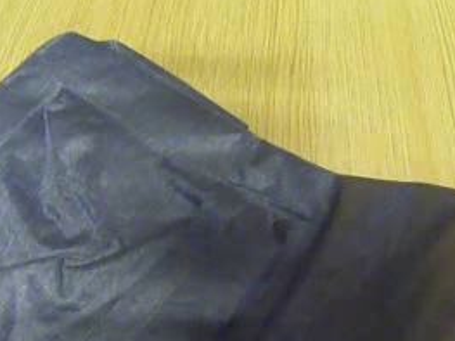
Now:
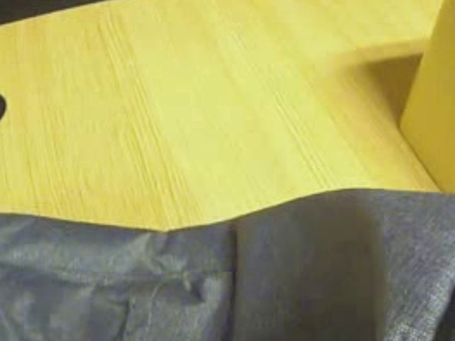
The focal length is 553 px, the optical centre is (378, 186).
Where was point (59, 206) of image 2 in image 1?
[163, 55]
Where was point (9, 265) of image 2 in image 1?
[78, 98]
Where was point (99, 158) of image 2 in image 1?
[228, 21]
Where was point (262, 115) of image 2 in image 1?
[420, 32]
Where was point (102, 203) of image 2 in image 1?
[210, 66]
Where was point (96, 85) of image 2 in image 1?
out of view
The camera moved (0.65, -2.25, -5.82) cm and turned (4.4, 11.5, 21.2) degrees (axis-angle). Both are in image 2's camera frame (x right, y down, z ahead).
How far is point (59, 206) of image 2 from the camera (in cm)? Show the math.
Match in image 1: (163, 55)
Lens distortion: too large to triangulate
Estimated depth ≈ 39.3 cm
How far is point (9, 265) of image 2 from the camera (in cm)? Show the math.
Match in image 1: (78, 98)
Lens distortion: too large to triangulate
Estimated depth ≈ 32.0 cm
